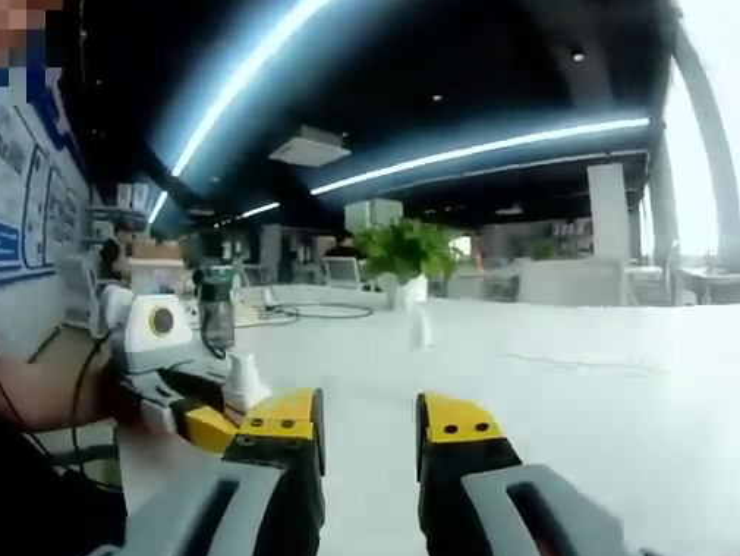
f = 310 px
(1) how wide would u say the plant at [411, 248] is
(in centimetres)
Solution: The breadth of the plant at [411, 248] is about 19.3 centimetres.
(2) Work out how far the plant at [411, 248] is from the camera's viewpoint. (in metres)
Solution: The camera sees the plant at [411, 248] at a depth of 0.970 metres.
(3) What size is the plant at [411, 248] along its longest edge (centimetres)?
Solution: The estimate for the length of the plant at [411, 248] is 27.0 centimetres.
